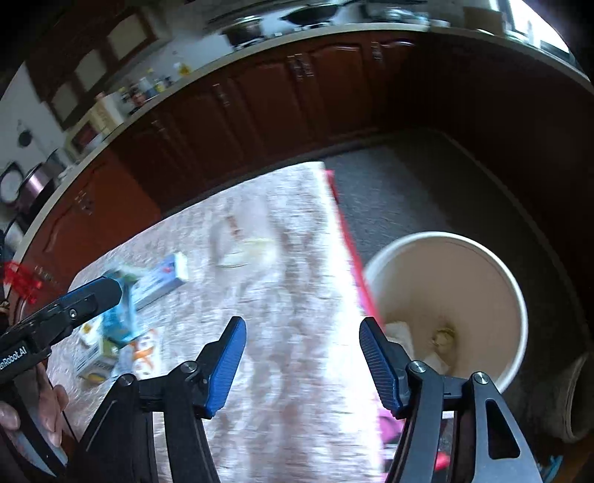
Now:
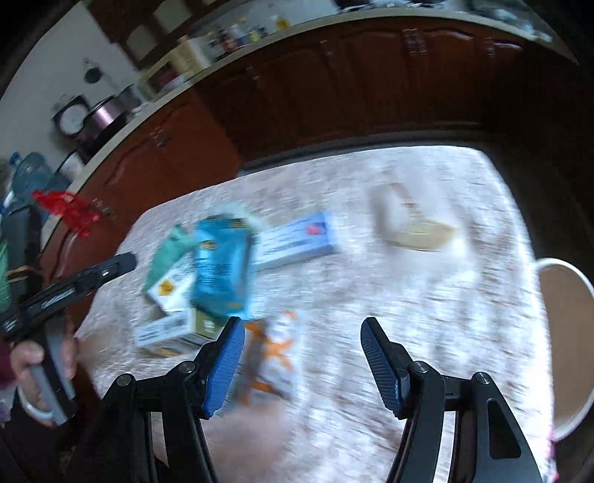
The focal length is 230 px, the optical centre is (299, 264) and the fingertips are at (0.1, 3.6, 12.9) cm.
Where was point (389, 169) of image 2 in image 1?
[228, 205]
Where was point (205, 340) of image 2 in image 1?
[113, 360]
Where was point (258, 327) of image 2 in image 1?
[135, 343]
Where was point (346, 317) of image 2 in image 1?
[186, 327]
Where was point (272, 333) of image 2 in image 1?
[141, 345]
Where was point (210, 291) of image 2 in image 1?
[109, 324]
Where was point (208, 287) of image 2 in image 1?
[109, 322]
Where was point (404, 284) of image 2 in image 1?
[224, 295]
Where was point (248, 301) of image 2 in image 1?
[134, 328]
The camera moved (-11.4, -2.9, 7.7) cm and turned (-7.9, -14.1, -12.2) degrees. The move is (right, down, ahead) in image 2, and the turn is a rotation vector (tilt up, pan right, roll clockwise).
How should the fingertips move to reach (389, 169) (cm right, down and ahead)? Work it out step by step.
Match in image 1: (228, 205)
Lens distortion: too large to triangulate
Depth: about 26.3 cm
Right of the camera: about 11.7 cm
Down from the camera: about -12.3 cm
Offset = (right, down, depth) - fingertips = (11.7, -12.3, 26.3) - (0.1, 3.6, 12.9) = (11.6, -15.9, 13.4) cm
Between the fingers? no
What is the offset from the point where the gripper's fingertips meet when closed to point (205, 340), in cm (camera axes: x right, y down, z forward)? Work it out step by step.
Match in image 1: (113, 360)
Lens distortion: too large to triangulate
Depth: about 20.0 cm
Right of the camera: about -9.0 cm
Down from the camera: about 7.3 cm
Offset = (right, down, depth) - fingertips = (-9.0, 7.3, 20.0) - (0.1, 3.6, 12.9) = (-9.1, 3.7, 7.1) cm
Between the fingers? no
